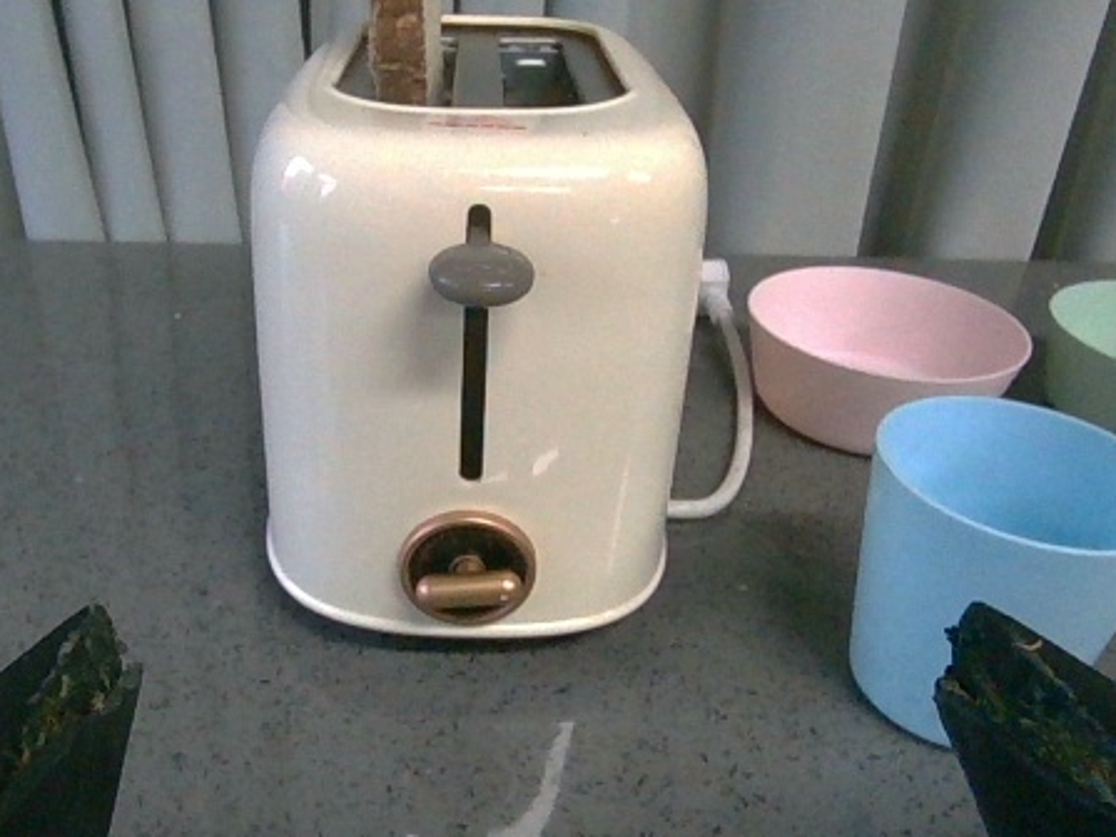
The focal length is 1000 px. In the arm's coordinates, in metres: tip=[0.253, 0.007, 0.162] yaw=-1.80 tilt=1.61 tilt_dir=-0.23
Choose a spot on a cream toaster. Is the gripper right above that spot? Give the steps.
Cream toaster: at (477, 260)
Going straight down, the gripper lands: below the image
Offset right in the image ≈ 0.004 m
Offset up in the image ≈ 0.138 m
Image right, in the arm's axes = (cos(yaw), sin(yaw)) = (cos(-1.80), sin(-1.80)) = (-0.227, -0.974)
Image up, in the arm's axes = (-sin(yaw), cos(yaw)) = (0.974, -0.227)
Move = offset right × image right + offset up × image up = 0.004 × (-0.227, -0.974) + 0.138 × (0.974, -0.227) = (0.134, -0.035) m
Goal = tip + move = (0.253, 0.007) + (0.134, -0.035) = (0.387, -0.028) m
Length of the move = √(0.134² + (-0.035)²) = 0.138 m
Lined up (within 0.02 m)? 0.138 ≥ 0.02, so no
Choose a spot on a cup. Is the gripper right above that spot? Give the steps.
Cup: at (1010, 506)
Going straight down, the gripper lands: below the image
Offset right in the image ≈ 0.175 m
Offset up in the image ≈ 0.174 m
Image right, in the arm's axes = (cos(yaw), sin(yaw)) = (cos(-1.80), sin(-1.80)) = (-0.227, -0.974)
Image up, in the arm's axes = (-sin(yaw), cos(yaw)) = (0.974, -0.227)
Move = offset right × image right + offset up × image up = 0.175 × (-0.227, -0.974) + 0.174 × (0.974, -0.227) = (0.130, -0.210) m
Goal = tip + move = (0.253, 0.007) + (0.130, -0.210) = (0.383, -0.203) m
Length of the move = √(0.130² + (-0.210)²) = 0.247 m
Lined up (within 0.02 m)? 0.247 ≥ 0.02, so no
